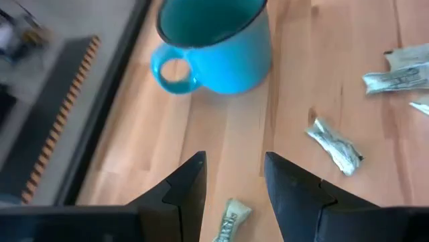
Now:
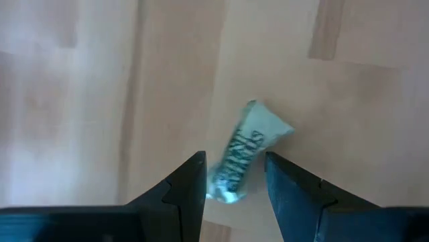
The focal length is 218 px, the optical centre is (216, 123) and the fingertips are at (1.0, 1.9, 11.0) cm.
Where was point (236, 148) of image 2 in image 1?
[224, 224]
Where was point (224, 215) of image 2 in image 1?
out of view
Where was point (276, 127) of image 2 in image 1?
[242, 209]
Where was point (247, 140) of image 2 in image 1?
[229, 218]
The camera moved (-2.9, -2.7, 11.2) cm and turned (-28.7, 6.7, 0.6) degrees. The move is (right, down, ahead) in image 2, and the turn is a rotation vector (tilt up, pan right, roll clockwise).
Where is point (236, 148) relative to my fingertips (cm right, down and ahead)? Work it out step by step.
Match in image 1: (224, 224)
Lens distortion: small
Corrected for the turn = (224, 224) rotated by (28.7, -6.7, -0.6) degrees = (199, 108)
Disparity in y = 108 - 148 = -40 px
Pixels from centre = 108 - 123 = -15 px
Depth = (focal length * move down - pixels from centre * move ahead) / disparity = (218 * (-2.7) - (-15) * 11.2) / (-40) = (-588.6 - (-168)) / (-40) = -420.6 / (-40) = 10.5 cm
Right of the camera = (x - centre x) * depth / focal length = (236 - 216) * 10.5 / 218 = 1.0 cm
Down from the camera = (y - centre y) * depth / focal length = (148 - 123) * 10.5 / 218 = 1.2 cm
From the fingertips = (right, down, depth) - fingertips = (1.0, 1.2, 10.5) - (1.0, 1.9, 11.0) = (0.0, -0.7, -0.5) cm
Is that point where the fingertips would close? yes
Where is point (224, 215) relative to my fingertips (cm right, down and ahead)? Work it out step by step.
Match in image 1: out of view, so can't triangulate
Estimated depth ~ 12.0 cm
Right of the camera = (x - centre x) * depth / focal length = (224 - 216) * 12.0 / 218 = 0.4 cm
Down from the camera = (y - centre y) * depth / focal length = (215 - 123) * 12.0 / 218 = 5.1 cm
From the fingertips = (right, down, depth) - fingertips = (0.4, 5.1, 12.0) - (1.0, 1.9, 11.0) = (-0.6, 3.2, 1.0) cm
Is that point where the fingertips would close? no
